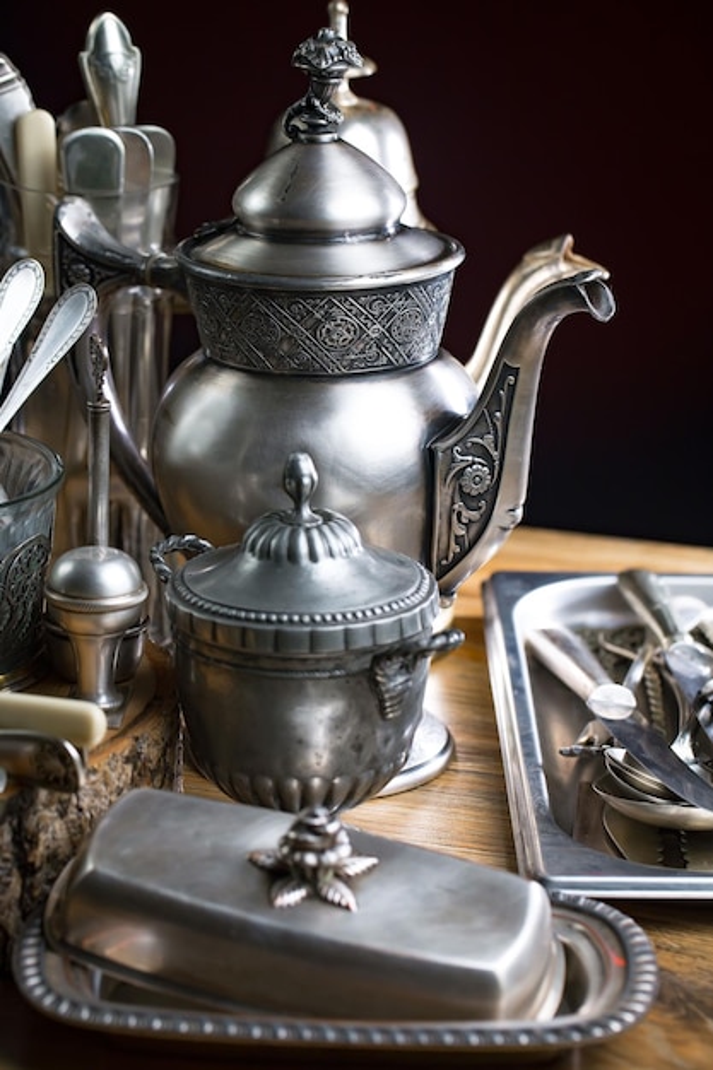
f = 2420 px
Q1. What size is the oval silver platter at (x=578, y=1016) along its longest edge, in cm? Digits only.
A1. 20.5

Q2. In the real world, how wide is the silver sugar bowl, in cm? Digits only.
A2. 12.7

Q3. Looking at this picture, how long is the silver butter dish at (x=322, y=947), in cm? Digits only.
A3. 20.7

